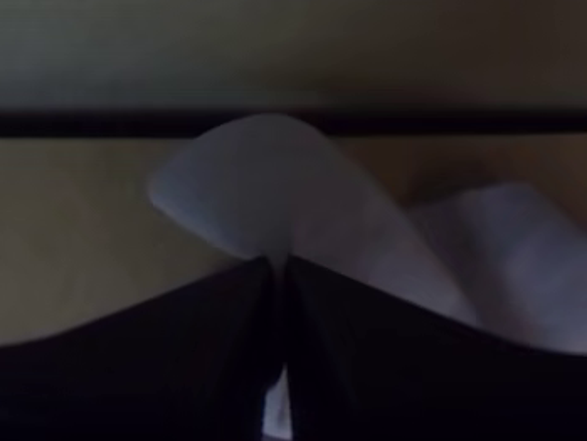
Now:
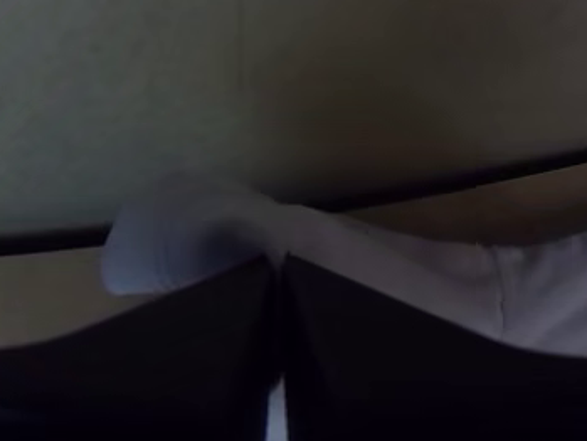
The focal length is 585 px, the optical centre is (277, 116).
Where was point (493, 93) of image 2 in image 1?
out of view
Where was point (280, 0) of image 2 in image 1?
out of view
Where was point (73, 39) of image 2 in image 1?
out of view
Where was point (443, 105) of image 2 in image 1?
out of view
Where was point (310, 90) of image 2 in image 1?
out of view
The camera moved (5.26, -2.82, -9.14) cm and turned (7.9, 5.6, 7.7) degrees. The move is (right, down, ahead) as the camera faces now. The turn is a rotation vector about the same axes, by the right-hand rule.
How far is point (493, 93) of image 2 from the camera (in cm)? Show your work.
Match in image 1: out of view, so can't triangulate
Estimated depth ≈ 30.0 cm
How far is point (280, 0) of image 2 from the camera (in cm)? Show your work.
Match in image 1: out of view, so can't triangulate
Estimated depth ≈ 21.0 cm
